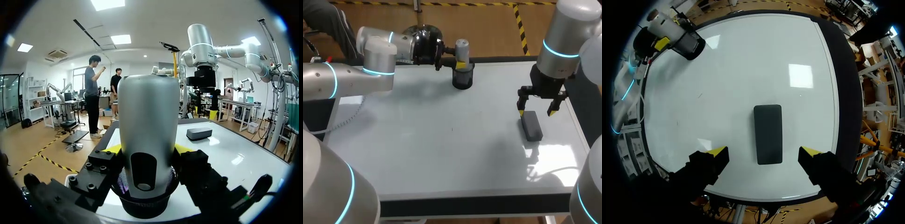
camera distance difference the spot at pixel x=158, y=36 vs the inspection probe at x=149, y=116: 2.4 m.
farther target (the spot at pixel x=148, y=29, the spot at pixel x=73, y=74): The spot at pixel x=73, y=74.
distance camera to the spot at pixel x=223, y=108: 4.7 m.
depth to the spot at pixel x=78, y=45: 2.2 m.
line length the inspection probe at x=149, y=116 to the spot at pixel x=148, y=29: 2.9 m.
